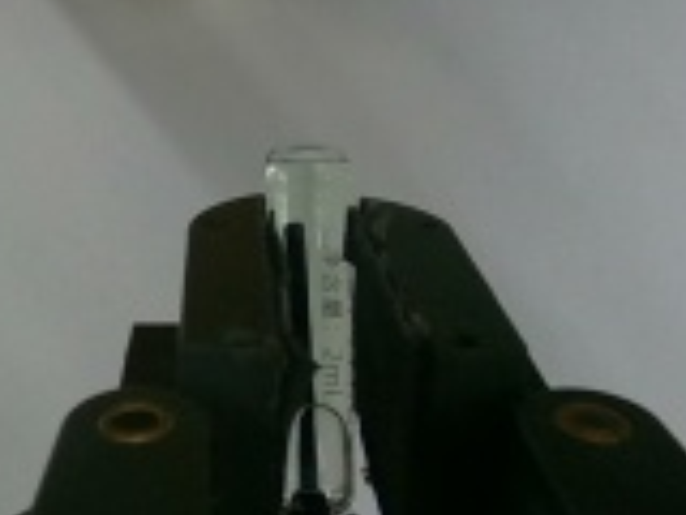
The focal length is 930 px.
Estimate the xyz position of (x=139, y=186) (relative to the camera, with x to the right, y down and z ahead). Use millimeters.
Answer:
(-51, -18, 229)

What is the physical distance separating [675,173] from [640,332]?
0.045 meters

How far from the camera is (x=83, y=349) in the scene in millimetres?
226

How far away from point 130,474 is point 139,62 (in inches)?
6.98

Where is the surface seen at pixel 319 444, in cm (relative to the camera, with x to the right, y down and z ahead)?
(-0.3, 1.9, 9.5)

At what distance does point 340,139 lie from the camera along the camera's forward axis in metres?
0.244

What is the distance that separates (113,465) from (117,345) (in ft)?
0.546

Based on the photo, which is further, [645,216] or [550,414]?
[645,216]

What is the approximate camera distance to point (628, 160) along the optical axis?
10.50 inches

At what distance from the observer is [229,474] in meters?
0.080

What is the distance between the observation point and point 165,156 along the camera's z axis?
231 mm

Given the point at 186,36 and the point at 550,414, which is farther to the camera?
the point at 186,36

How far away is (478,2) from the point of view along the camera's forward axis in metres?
0.253

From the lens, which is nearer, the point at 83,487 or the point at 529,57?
the point at 83,487

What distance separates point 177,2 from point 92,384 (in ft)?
0.322

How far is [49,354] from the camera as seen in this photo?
224 mm

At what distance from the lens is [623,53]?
265mm

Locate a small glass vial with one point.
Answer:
(310, 199)
